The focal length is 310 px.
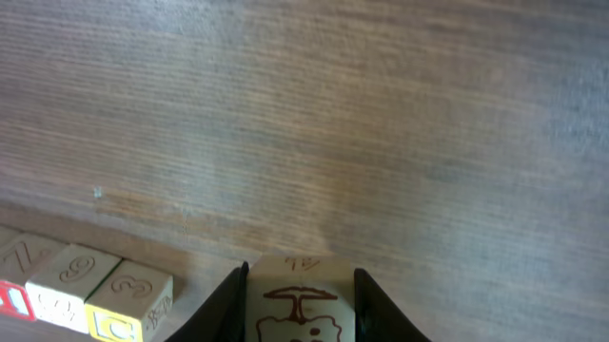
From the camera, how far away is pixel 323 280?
0.08m

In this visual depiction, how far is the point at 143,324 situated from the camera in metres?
0.15

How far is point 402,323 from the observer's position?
61 mm

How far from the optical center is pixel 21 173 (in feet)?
0.50

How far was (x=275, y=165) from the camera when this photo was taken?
0.416 feet

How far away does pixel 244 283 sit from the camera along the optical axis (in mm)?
83

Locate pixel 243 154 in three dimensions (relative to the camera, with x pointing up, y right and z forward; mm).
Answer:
(6, -24, 126)

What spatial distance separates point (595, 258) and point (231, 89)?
0.16 m

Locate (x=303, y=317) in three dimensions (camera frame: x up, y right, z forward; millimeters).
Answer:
(-40, 0, 84)

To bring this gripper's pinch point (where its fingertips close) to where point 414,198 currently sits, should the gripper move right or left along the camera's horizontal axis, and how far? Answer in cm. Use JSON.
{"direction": "right", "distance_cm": 4.5}

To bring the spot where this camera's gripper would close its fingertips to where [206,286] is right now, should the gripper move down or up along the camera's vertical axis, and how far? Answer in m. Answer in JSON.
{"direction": "down", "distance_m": 0.030}

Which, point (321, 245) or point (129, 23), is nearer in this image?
point (129, 23)

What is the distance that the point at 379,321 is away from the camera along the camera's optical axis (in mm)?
65

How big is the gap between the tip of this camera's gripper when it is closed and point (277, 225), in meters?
0.05

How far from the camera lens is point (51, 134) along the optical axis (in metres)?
0.14

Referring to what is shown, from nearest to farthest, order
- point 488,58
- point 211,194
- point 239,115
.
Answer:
point 488,58
point 239,115
point 211,194

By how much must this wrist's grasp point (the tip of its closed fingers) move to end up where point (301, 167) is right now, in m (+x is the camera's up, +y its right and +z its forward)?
(0.036, 0.000, 0.030)

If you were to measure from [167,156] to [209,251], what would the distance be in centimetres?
5.4

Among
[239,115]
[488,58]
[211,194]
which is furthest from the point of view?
[211,194]

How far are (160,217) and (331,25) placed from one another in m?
0.12

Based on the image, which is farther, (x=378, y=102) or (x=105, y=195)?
(x=105, y=195)

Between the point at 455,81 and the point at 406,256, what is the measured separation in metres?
0.08

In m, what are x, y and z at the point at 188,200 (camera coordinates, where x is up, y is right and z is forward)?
(-0.014, -0.052, 0.143)

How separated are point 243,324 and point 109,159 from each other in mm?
102

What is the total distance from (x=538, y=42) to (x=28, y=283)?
0.23m

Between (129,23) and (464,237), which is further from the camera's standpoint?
(464,237)

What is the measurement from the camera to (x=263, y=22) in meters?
0.10
